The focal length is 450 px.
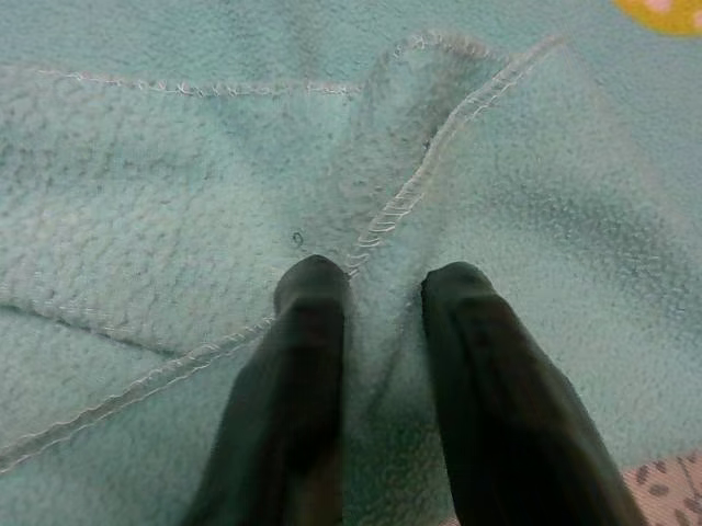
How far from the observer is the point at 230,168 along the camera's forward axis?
0.323 ft

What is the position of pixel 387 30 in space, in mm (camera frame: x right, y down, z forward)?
(9, -57, 109)

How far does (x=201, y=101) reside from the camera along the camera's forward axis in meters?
0.099

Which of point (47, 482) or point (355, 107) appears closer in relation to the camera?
point (47, 482)

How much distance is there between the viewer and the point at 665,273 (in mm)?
112

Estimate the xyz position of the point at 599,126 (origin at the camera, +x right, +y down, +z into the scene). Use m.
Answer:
(0.065, -0.035, 0.115)

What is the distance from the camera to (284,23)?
0.353 ft

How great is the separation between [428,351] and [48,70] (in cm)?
9.9

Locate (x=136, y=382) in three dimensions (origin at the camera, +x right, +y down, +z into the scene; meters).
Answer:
(-0.042, 0.024, 0.088)

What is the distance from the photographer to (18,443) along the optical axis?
0.267ft

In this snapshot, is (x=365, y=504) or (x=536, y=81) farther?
(x=536, y=81)

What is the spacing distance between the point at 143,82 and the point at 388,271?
68 mm

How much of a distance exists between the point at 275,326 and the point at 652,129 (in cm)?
12.0

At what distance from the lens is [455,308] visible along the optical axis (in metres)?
0.077

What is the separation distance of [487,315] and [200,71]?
0.270ft

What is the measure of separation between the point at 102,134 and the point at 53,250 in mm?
26

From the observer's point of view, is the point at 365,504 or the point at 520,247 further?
the point at 520,247

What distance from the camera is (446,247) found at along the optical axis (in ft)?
0.345

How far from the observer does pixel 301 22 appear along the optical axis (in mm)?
108

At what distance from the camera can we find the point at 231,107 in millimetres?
101

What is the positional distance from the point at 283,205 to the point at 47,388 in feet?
0.191
